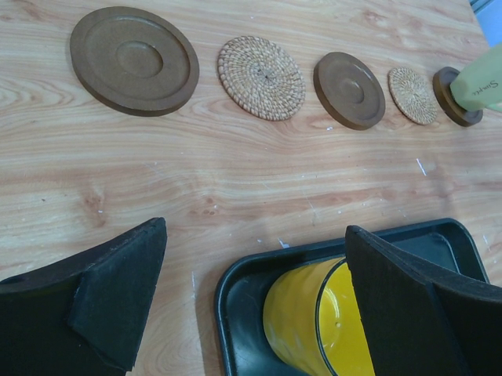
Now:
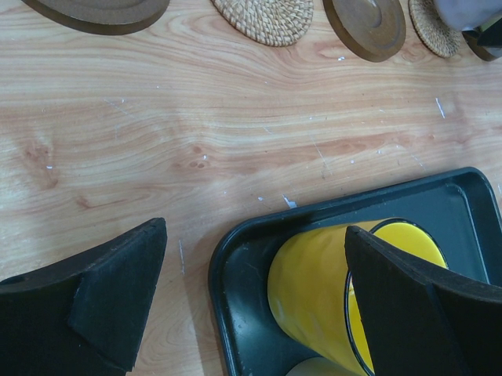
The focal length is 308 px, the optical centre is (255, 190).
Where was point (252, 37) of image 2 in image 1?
[256, 114]
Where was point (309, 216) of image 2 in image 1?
[300, 256]
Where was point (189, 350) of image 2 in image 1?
[195, 364]
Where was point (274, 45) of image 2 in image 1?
[273, 119]
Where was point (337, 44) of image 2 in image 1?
[326, 117]
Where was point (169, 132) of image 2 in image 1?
[189, 187]
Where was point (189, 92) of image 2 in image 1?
[205, 157]
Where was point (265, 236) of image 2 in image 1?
[262, 271]
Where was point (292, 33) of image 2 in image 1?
[288, 110]
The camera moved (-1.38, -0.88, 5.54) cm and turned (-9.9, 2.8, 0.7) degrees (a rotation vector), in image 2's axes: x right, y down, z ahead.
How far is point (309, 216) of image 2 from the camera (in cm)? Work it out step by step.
Match in image 1: (300, 256)
Lens distortion: small
Without the rotation = (300, 256) rotated by (9.9, -2.8, -0.7) degrees = (284, 201)
Disparity in x = 284 - 309 = -25 px
Pixels from centre = 284 - 255 = 29 px
Depth = (focal length * move right - pixels from centre * move ahead) / disparity = (308 * (-1.38) - 29 * 5.54) / (-25) = (-425.04 - 160.66) / (-25) = -585.7 / (-25) = 23.4 cm
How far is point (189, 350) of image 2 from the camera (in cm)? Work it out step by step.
Match in image 1: (195, 364)
Lens distortion: small
Without the rotation = (195, 364) rotated by (9.9, -2.8, -0.7) degrees = (186, 302)
Disparity in y = 302 - 350 = -48 px
Pixels from centre = 302 - 190 = 112 px
Depth = (focal length * move down - pixels from centre * move ahead) / disparity = (308 * (-0.88) - 112 * 5.54) / (-48) = (-271.04 - 620.48) / (-48) = -891.52 / (-48) = 18.6 cm
